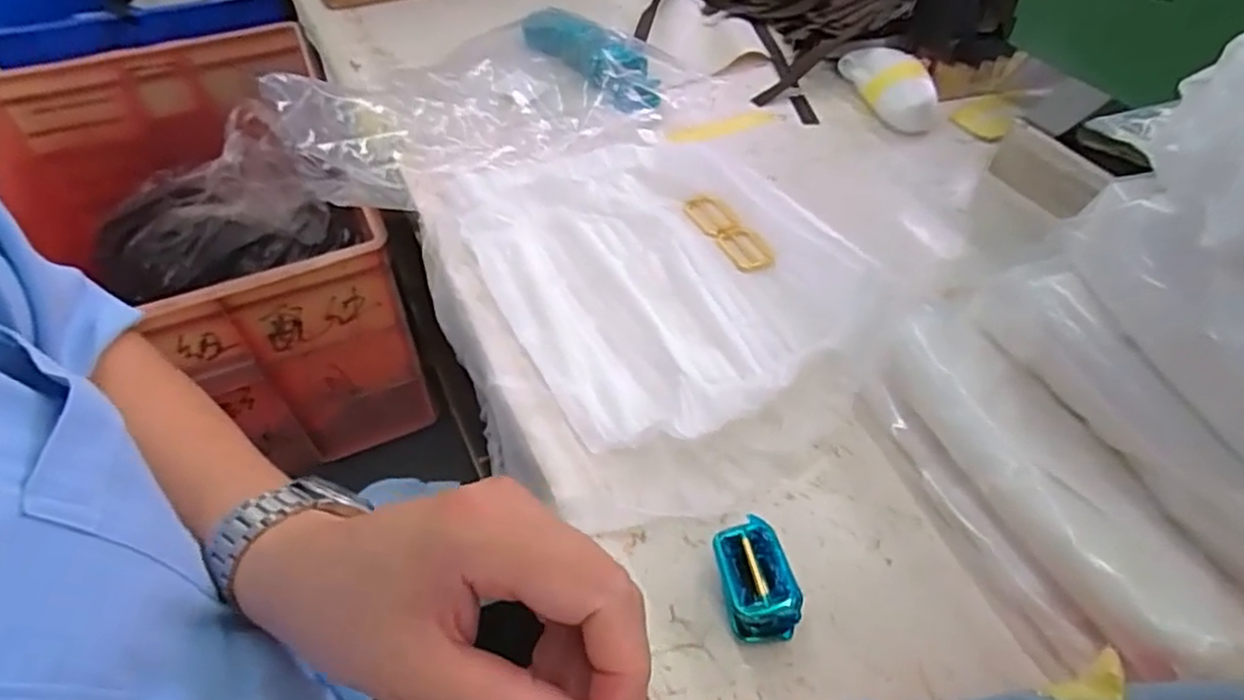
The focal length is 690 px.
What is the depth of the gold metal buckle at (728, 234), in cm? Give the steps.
Endpoints: (694, 196), (765, 270)
Physical span ≈ 8.1 cm
Span in the image = sqrt((765 - 694)^2 + (270 - 196)^2) = 103 px
Depth = focal length * physical span / span in the image = 690 * 8.1 / 103 = 54.3 cm
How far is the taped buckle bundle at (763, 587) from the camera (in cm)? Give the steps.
Endpoints: (746, 518), (787, 641)
Physical span ≈ 6.4 cm
Span in the image = sqrt((787 - 746)^2 + (641 - 518)^2) = 130 px
Depth = focal length * physical span / span in the image = 690 * 6.4 / 130 = 34.0 cm
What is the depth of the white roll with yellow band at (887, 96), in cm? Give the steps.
Endpoints: (862, 49), (929, 130)
Physical span ≈ 10.1 cm
Span in the image = sqrt((929 - 862)^2 + (130 - 49)^2) = 105 px
Depth = focal length * physical span / span in the image = 690 * 10.1 / 105 = 66.4 cm
